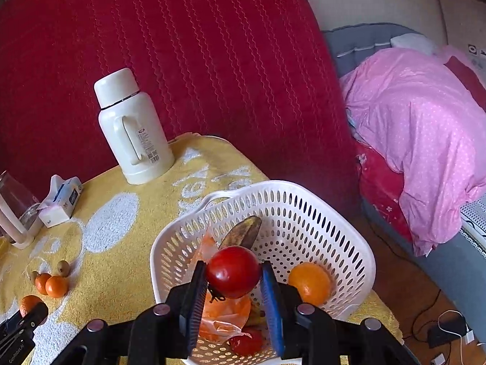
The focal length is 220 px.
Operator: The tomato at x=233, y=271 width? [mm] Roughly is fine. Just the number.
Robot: 27
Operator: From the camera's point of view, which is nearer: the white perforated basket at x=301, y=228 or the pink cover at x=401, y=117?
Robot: white perforated basket
